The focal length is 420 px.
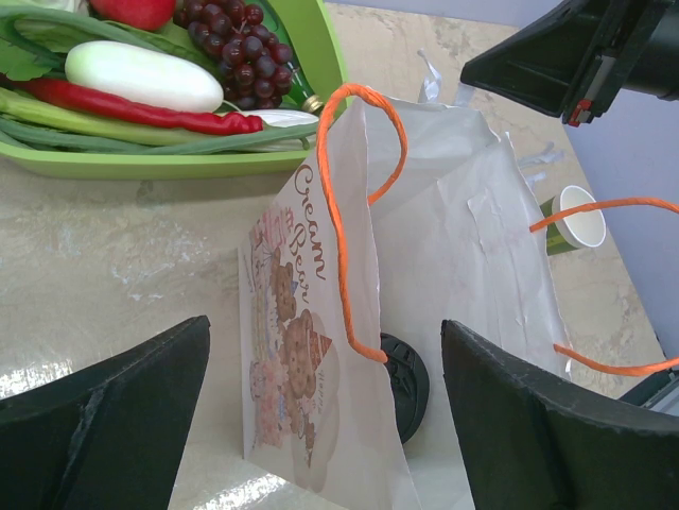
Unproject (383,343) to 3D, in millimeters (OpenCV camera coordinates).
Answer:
(28, 65, 316)

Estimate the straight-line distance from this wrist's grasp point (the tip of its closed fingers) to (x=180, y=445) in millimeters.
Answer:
58

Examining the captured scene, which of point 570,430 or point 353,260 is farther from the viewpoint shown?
point 353,260

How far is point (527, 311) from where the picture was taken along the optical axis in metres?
0.257

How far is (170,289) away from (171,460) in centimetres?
31.1

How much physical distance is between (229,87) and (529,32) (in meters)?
0.283

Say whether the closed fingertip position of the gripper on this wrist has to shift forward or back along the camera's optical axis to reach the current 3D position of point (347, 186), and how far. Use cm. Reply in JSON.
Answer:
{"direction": "forward", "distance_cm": 6.9}

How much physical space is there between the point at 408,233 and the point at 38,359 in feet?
1.069

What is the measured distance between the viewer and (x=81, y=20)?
13.83 inches

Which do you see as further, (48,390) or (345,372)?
(345,372)

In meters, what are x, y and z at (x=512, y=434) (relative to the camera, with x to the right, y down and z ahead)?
(0.035, 0.037, 0.086)

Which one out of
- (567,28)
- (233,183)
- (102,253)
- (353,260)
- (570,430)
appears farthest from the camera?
(233,183)

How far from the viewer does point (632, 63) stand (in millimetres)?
251

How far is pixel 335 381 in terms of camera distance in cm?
21.9

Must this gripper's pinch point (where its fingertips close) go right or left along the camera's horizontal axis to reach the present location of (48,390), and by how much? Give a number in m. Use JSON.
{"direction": "left", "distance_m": 0.051}

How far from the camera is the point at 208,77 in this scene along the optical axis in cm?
39.6

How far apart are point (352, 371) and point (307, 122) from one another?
1.028ft

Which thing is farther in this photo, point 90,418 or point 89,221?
point 89,221

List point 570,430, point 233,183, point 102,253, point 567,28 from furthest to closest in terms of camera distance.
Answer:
point 233,183
point 102,253
point 567,28
point 570,430

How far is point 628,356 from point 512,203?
58.9cm

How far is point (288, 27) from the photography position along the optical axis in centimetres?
51.9

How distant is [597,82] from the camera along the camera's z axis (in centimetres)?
26.7

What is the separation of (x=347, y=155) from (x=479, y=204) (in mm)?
115

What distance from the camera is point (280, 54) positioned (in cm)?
42.4

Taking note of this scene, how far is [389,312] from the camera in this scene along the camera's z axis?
39.0cm

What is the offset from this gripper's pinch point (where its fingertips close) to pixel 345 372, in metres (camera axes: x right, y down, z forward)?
(0.008, 0.033, 0.061)

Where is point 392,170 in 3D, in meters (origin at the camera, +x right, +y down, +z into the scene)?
(0.032, -0.062, 0.293)
